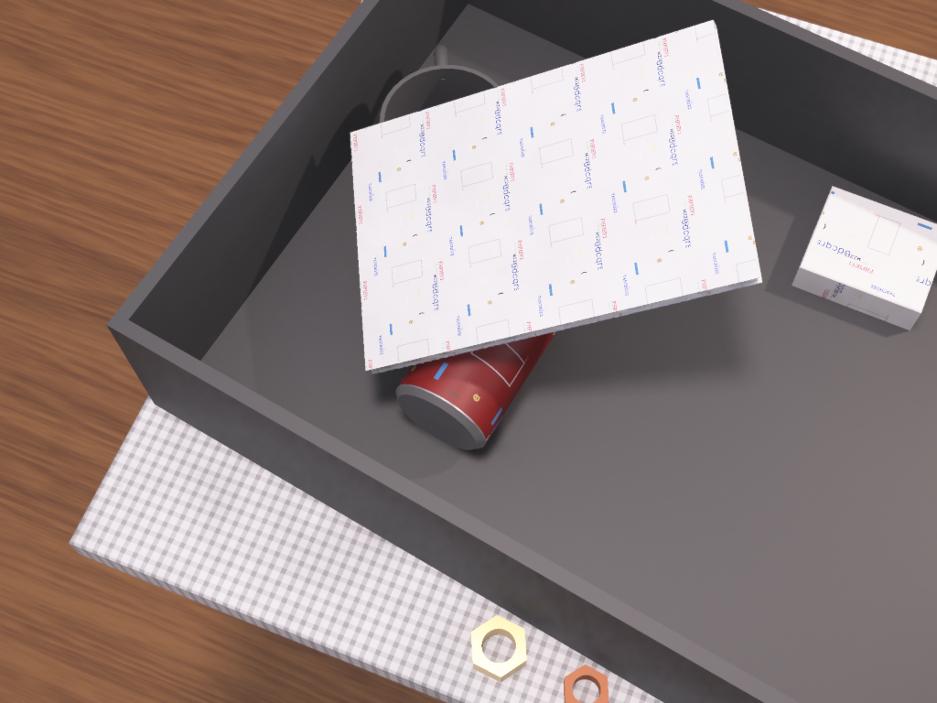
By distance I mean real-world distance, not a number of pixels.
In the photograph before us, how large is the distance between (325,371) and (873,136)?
401mm

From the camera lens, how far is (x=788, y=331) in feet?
2.901

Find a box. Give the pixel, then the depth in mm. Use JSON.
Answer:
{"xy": [870, 258], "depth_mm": 876}

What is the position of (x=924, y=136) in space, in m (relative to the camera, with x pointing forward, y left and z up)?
(0.854, -0.297, 0.140)

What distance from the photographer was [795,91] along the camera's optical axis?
886 mm

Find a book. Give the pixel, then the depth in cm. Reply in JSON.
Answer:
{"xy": [552, 203], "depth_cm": 78.4}

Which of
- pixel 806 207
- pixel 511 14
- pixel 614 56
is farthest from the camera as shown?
pixel 511 14

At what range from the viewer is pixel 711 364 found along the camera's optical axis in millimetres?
875

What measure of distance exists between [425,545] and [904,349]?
351mm

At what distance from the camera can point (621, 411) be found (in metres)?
0.862

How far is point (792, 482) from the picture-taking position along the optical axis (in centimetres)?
83.9

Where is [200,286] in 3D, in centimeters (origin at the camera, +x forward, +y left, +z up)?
(82.9, 16.9, 4.1)

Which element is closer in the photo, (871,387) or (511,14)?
(871,387)

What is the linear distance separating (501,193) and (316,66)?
0.151 metres

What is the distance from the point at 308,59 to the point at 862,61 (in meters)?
1.214

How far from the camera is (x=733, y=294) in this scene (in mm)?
897

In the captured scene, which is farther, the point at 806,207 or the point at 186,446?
the point at 806,207

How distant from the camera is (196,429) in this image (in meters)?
0.864

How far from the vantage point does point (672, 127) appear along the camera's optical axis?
30.16 inches
